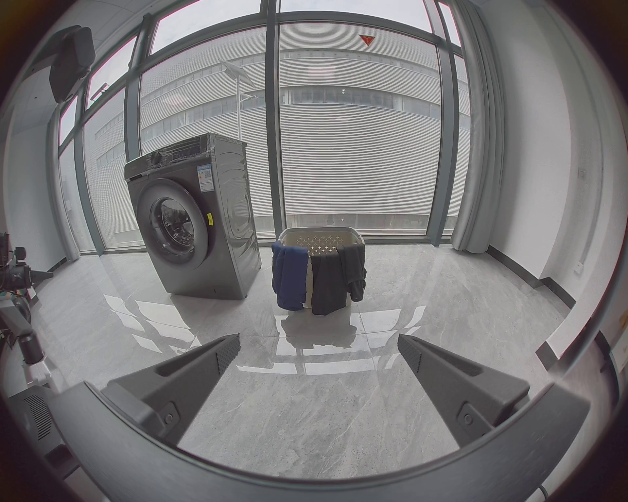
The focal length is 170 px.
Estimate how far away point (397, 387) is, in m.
0.464
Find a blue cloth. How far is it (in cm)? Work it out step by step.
Location: (288, 259)
Edge pixels: (272, 275), (305, 275)
Span in the image = 305 - 272 = 33 px
True span ~ 14.0 cm
Depth = focal length * true span / span in the image = 170 * 14.0 / 33 = 72.1 cm
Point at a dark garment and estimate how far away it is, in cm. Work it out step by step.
Location: (352, 255)
Edge pixels: (350, 245), (357, 301)
Span in the image = sqrt((357 - 350)**2 + (301 - 245)**2) = 56 px
True span ~ 23.2 cm
Depth = focal length * true span / span in the image = 170 * 23.2 / 56 = 70.4 cm
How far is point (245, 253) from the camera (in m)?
0.920
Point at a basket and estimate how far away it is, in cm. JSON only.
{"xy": [319, 239], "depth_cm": 92.0}
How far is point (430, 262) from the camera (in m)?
1.194
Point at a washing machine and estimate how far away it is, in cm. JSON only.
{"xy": [188, 189], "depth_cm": 59.6}
